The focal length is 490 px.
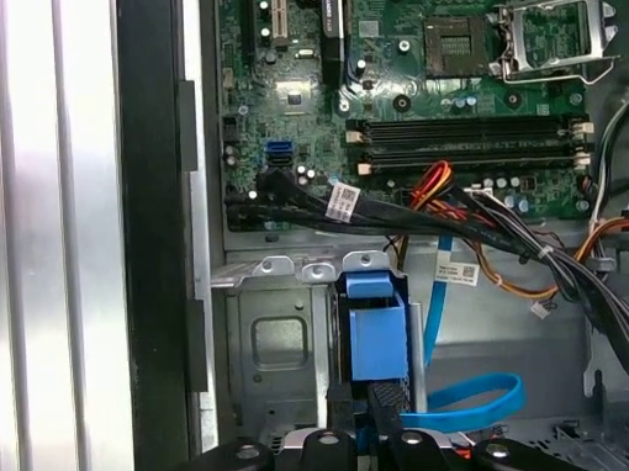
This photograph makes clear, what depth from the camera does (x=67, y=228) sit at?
34.1 cm

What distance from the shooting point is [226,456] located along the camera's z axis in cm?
10.6

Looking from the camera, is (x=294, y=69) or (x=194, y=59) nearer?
(x=194, y=59)

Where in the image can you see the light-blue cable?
(481,391)

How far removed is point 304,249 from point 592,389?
7.60 inches

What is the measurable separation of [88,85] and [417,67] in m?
0.226

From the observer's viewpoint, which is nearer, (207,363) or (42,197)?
(207,363)

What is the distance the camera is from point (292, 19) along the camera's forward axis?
0.318 m

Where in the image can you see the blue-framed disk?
[376, 331]

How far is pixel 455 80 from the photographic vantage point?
320 mm

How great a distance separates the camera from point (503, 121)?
1.027 ft

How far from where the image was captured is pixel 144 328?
0.541 ft

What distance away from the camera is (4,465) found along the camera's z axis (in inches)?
13.50

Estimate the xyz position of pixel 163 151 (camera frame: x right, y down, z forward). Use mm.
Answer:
(-50, -28, 164)

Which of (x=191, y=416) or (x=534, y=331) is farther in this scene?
(x=534, y=331)

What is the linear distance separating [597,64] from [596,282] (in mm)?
145

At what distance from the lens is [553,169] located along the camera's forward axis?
32.0 centimetres

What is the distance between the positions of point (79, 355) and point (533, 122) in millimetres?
344

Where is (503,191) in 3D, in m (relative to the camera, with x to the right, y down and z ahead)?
(0.125, -0.029, 0.317)
